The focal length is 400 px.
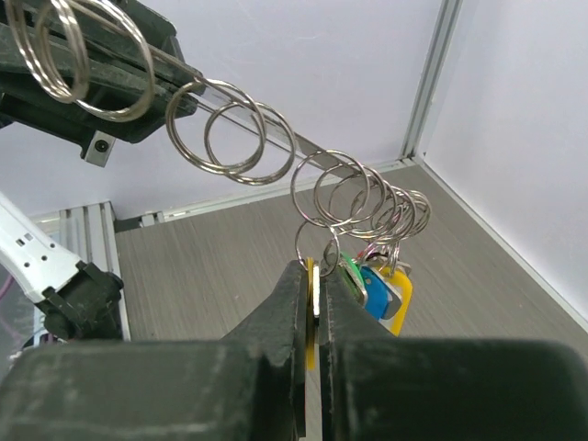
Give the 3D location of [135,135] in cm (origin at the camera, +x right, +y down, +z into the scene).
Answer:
(-7.1, -3.9, 18.6)

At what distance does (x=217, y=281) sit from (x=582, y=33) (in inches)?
28.12

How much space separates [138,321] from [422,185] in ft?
2.175

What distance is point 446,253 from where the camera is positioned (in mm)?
769

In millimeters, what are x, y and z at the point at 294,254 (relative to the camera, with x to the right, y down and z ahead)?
(3, 65, 751)

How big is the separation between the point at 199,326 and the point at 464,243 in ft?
1.748

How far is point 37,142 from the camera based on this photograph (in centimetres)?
69.9

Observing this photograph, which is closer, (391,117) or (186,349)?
(186,349)

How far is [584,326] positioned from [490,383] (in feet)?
2.683

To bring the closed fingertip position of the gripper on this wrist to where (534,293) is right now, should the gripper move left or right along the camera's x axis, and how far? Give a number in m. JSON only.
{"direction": "right", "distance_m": 0.440}

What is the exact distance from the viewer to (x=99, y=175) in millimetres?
781

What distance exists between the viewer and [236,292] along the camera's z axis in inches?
26.97

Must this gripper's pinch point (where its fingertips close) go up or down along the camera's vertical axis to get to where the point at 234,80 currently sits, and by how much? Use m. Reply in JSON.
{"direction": "up", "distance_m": 0.280}

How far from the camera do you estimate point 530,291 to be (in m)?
0.708

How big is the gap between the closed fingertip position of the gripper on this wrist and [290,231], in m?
0.646

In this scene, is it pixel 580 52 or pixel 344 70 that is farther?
pixel 344 70

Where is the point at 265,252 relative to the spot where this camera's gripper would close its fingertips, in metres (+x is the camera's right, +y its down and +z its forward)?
(-0.061, 0.040, 0.605)

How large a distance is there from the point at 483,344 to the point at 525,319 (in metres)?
0.759

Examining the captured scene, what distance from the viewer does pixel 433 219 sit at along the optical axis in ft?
2.754

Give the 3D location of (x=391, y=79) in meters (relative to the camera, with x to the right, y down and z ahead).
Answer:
(0.221, -0.317, 0.880)

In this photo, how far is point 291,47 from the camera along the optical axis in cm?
74.7

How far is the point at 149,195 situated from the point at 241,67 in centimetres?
32.6

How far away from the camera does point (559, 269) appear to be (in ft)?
2.333

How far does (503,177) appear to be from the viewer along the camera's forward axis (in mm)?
788

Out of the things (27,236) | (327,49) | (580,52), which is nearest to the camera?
(27,236)

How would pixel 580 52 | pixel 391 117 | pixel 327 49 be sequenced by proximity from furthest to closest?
pixel 391 117 > pixel 327 49 > pixel 580 52
